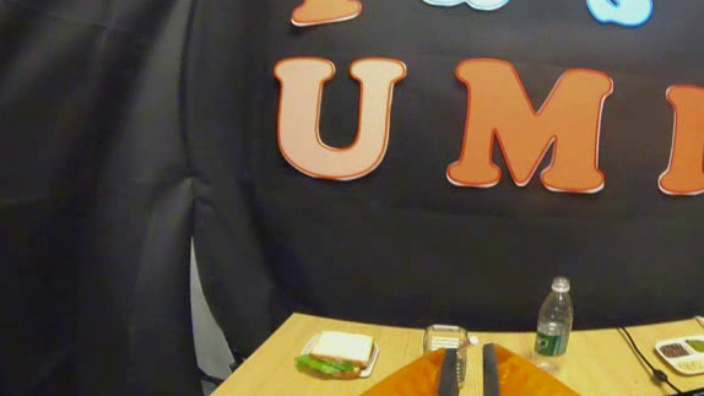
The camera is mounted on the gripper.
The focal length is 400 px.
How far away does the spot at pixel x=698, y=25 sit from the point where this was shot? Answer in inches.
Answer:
21.4
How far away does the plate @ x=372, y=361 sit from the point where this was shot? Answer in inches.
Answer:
27.8
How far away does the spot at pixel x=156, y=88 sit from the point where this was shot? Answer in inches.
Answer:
34.6
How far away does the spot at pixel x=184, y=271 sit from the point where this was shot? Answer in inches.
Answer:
38.9
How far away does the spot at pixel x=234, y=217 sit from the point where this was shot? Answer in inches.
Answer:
40.5
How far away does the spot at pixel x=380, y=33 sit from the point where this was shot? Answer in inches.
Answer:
32.2
